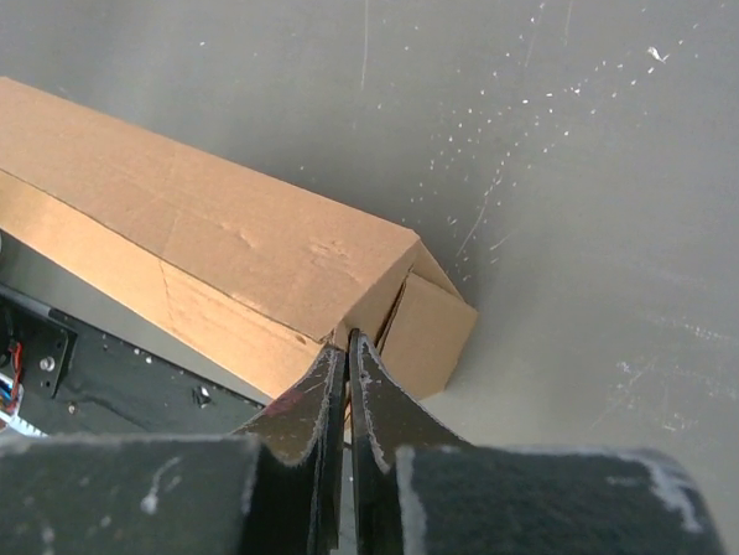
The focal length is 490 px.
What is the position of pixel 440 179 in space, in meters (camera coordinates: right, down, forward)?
(0.051, -0.071, 0.351)

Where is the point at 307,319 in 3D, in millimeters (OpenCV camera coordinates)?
(-19, 12, 146)

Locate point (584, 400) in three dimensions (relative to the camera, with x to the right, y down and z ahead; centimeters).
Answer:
(13.6, 7.8, 30.6)

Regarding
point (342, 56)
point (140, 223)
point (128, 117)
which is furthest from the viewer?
point (128, 117)

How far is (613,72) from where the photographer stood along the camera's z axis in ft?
1.033

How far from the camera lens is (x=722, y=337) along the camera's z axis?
0.283 metres

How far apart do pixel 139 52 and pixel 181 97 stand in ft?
0.258

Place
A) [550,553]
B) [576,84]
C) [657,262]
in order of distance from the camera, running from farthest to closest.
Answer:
[576,84]
[657,262]
[550,553]

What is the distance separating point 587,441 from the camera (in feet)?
0.996

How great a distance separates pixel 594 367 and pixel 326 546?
28.7cm

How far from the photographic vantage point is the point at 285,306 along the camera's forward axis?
151 millimetres

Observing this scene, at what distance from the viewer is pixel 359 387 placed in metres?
0.102

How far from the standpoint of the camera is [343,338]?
0.484 ft

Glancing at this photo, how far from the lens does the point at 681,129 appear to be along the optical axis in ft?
0.980

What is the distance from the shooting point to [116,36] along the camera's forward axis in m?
0.483

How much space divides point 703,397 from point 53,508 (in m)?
0.338

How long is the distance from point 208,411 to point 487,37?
1.193ft

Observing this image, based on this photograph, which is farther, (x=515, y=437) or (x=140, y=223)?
(x=515, y=437)

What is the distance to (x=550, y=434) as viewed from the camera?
1.021ft

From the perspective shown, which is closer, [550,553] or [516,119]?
[550,553]

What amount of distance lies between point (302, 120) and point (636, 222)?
258 millimetres

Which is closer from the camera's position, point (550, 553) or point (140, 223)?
point (550, 553)

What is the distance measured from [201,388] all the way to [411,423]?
365mm
